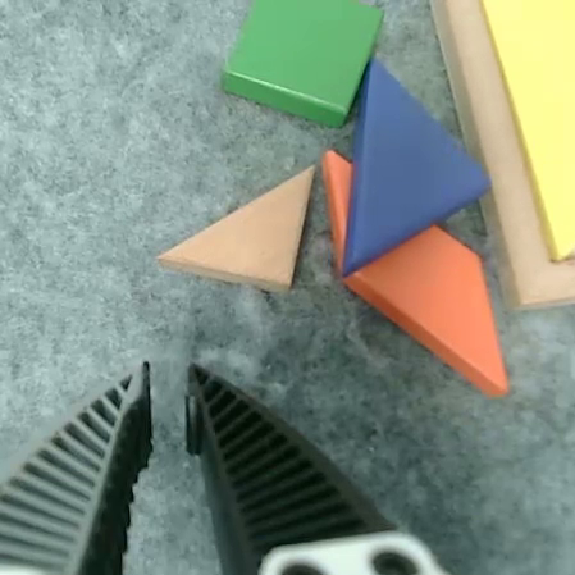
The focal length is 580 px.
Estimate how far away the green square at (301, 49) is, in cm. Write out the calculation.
Actual span ≈ 3.5 cm
Endpoints: (241, 28), (363, 71)
Span in the image = sqrt((363 - 241)^2 + (71 - 28)^2) = 129 px
Depth = focal length * actual span / span in the image = 580 * 3.5 / 129 = 15.7 cm
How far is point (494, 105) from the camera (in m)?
0.154
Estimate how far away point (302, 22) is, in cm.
15.9
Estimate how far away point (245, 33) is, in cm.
15.9
